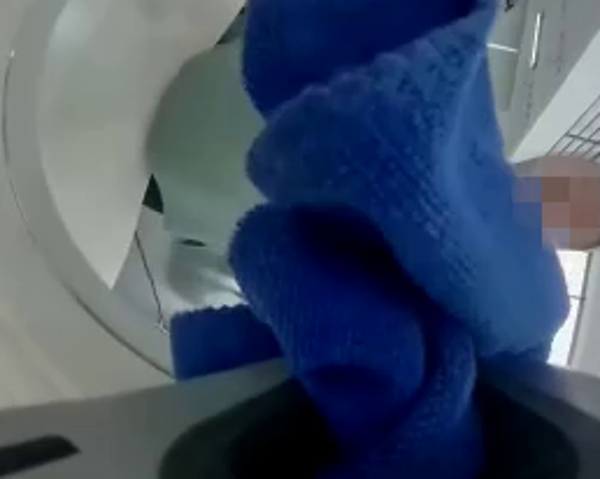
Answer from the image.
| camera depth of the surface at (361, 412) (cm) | 7.4 |
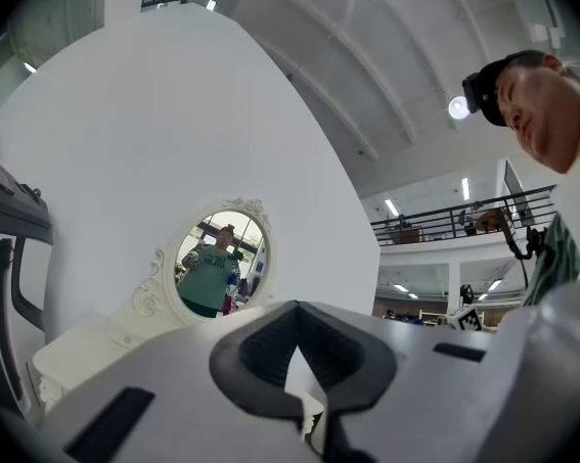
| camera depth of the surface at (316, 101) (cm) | 387.3 |
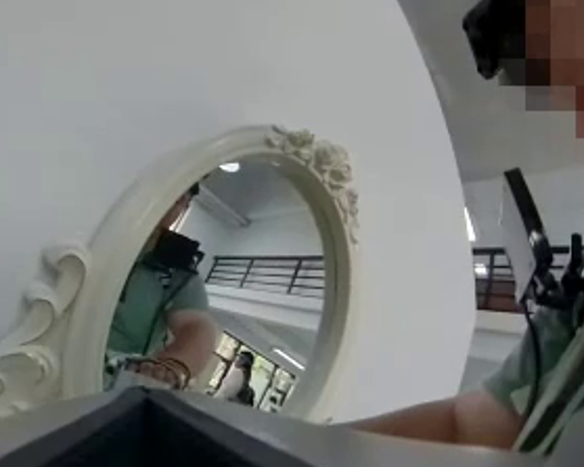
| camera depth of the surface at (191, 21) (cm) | 47.0 |
